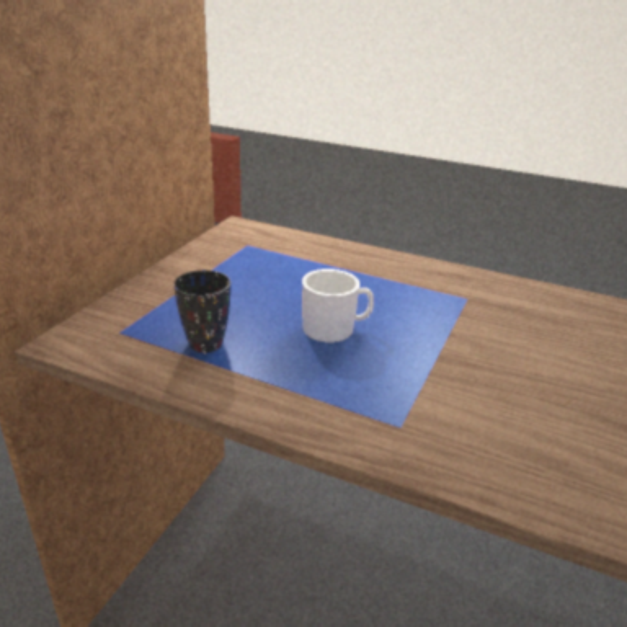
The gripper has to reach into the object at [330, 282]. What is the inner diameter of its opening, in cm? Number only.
8.9
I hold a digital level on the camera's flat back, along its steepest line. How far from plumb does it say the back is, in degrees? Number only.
31
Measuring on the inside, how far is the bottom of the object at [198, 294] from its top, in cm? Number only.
11.2
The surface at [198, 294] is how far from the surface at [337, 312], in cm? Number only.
24.0
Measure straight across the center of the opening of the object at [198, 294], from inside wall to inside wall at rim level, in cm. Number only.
8.8
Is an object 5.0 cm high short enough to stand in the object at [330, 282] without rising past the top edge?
Yes
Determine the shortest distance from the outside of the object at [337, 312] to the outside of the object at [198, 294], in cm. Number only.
12.8
